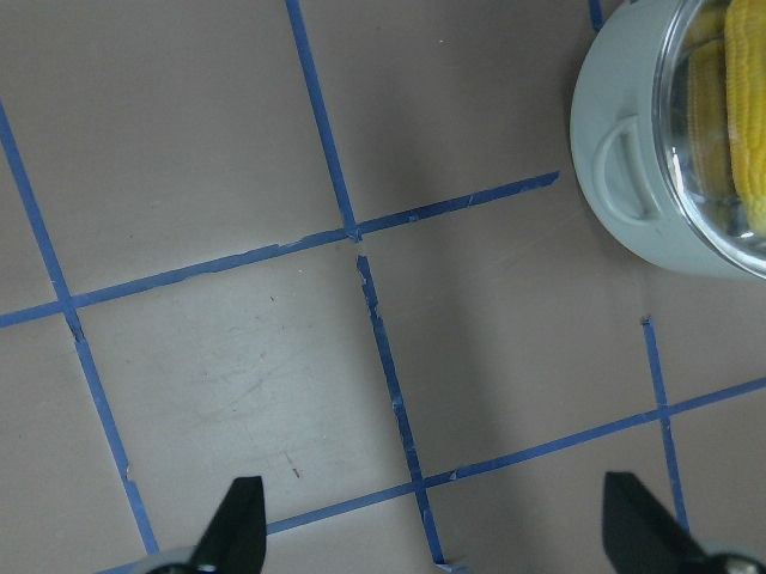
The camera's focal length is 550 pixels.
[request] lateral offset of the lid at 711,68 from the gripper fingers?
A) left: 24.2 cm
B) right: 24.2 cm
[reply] B
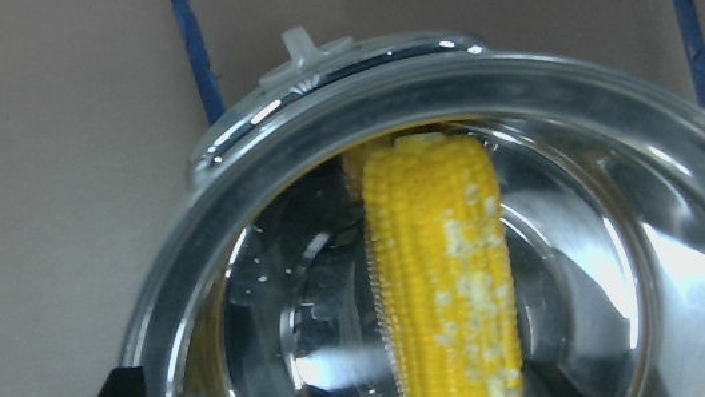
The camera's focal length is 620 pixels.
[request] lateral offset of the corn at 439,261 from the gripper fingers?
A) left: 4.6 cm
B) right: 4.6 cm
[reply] B
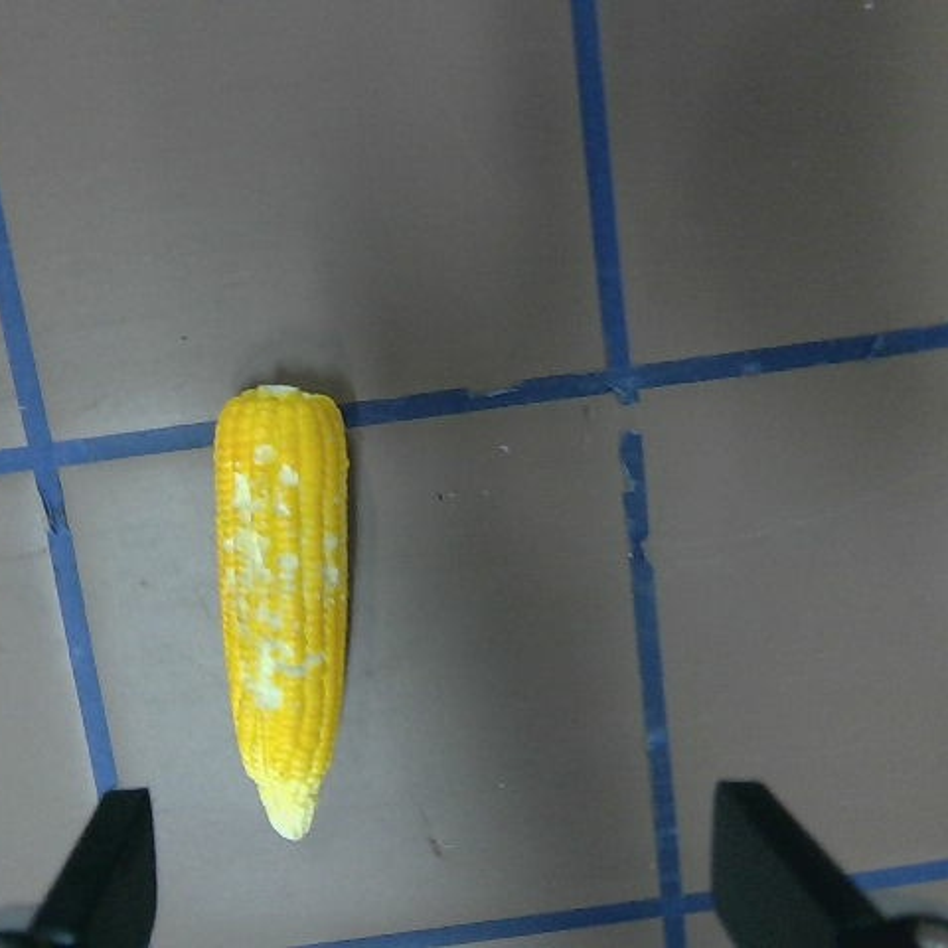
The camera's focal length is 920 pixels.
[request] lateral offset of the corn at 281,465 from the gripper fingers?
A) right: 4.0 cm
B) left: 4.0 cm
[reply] B
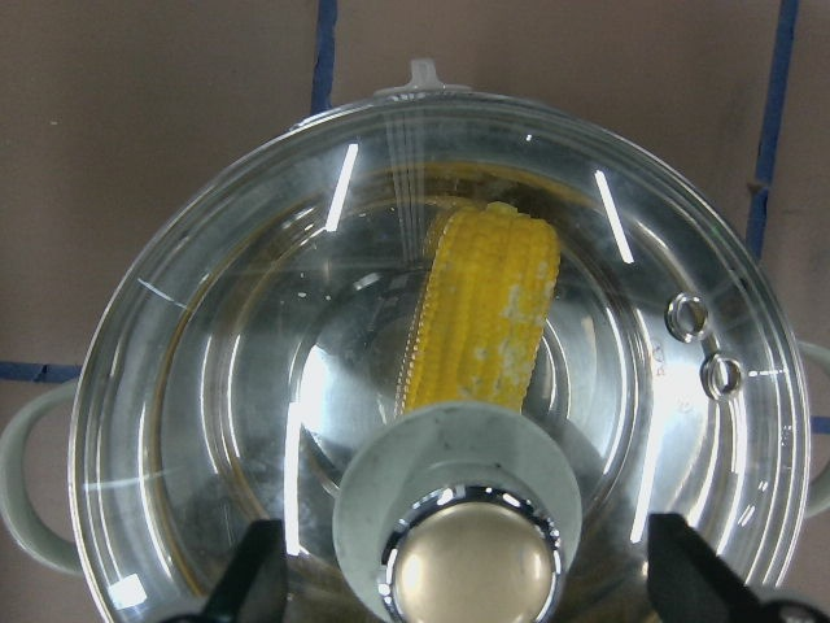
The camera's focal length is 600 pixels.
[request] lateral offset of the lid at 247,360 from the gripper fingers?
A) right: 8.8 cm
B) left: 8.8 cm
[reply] B
